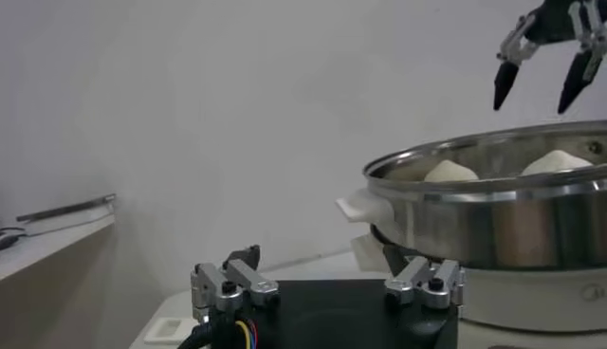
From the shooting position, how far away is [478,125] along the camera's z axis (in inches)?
27.08

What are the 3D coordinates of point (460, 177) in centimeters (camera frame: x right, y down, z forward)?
(19.1, -0.2, 38.0)

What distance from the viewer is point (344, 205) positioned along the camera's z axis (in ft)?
1.106

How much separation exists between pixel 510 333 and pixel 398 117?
48.9 centimetres

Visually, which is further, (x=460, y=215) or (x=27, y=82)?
(x=27, y=82)

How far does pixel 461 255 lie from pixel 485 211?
4.3 cm

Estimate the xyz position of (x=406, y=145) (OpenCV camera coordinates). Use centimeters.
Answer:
(22.6, -7.5, 68.7)

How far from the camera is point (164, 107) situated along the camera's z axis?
2.129 ft

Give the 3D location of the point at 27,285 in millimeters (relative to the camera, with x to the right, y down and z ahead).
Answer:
(-619, 237, 694)

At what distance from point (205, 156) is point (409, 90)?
0.458m

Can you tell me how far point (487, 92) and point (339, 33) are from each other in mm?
349

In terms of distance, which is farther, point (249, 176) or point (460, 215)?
point (249, 176)

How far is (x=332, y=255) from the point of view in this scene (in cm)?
69.9

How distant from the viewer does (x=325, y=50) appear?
2.118 ft

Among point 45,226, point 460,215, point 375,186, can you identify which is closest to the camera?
point 460,215

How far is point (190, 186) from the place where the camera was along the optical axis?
67.8 cm

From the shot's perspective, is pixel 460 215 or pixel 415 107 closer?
pixel 460 215

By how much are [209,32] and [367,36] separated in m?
0.324

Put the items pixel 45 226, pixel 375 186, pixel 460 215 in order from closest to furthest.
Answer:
pixel 460 215
pixel 375 186
pixel 45 226

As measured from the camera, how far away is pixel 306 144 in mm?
675

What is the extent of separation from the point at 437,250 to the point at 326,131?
1.445 ft

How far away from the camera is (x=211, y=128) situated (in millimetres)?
660

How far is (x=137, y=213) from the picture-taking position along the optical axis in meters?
0.682
